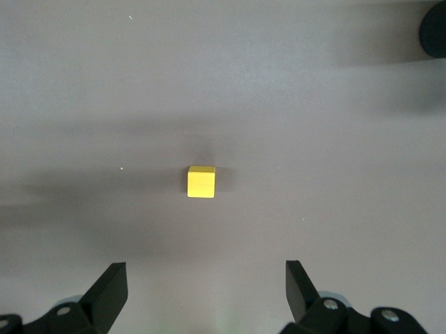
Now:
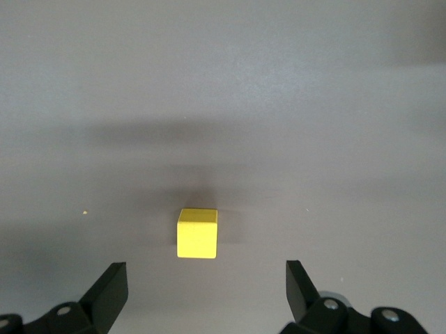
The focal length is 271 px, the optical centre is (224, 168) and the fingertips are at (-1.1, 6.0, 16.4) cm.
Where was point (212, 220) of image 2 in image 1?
[211, 171]
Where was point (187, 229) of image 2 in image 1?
[193, 177]
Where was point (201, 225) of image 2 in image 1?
[204, 174]
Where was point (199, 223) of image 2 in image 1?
[202, 173]
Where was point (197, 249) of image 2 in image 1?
[201, 191]
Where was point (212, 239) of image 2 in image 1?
[211, 183]
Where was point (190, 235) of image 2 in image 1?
[196, 181]
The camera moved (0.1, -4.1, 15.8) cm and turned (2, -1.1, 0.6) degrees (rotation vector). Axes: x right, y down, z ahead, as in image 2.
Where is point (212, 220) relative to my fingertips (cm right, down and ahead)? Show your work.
In image 1: (211, 171)
Lens distortion: small
With the camera's turn undone = (211, 171) rotated by (-2, 1.1, -0.6) degrees = (216, 181)
Disparity in y = 181 - 220 = -39 px
Pixels from centre = 181 - 168 = 13 px
Depth = (focal length * move down - pixels from centre * move ahead) / disparity = (271 * (-4.1) - 13 * 15.8) / (-39) = (-1111.1 - 205.4) / (-39) = -1316.5 / (-39) = 33.8 cm
Right of the camera = (x - centre x) * depth / focal length = (212 - 224) * 33.8 / 271 = -1.5 cm
Down from the camera = (y - centre y) * depth / focal length = (220 - 168) * 33.8 / 271 = 6.5 cm
Offset = (right, down, depth) - fingertips = (-1.5, 6.5, 33.8) - (-1.1, 6.0, 16.4) = (-0.4, 0.5, 17.4) cm
Would the fingertips close on that exact spot? no
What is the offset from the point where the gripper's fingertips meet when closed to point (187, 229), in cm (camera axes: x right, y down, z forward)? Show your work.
In image 1: (193, 177)
Lens distortion: small
With the camera's turn undone = (193, 177) rotated by (-2, 1.1, -0.6) degrees = (198, 187)
Disparity in y = 187 - 229 = -42 px
Pixels from centre = 187 - 168 = 19 px
Depth = (focal length * move down - pixels from centre * move ahead) / disparity = (271 * (-4.1) - 19 * 15.8) / (-42) = (-1111.1 - 300.2) / (-42) = -1411.3 / (-42) = 33.6 cm
Right of the camera: about -4.7 cm
Down from the camera: about 7.7 cm
Offset = (right, down, depth) - fingertips = (-4.7, 7.7, 33.6) - (-1.1, 6.0, 16.4) = (-3.6, 1.7, 17.2) cm
Would the fingertips close on that exact spot? no
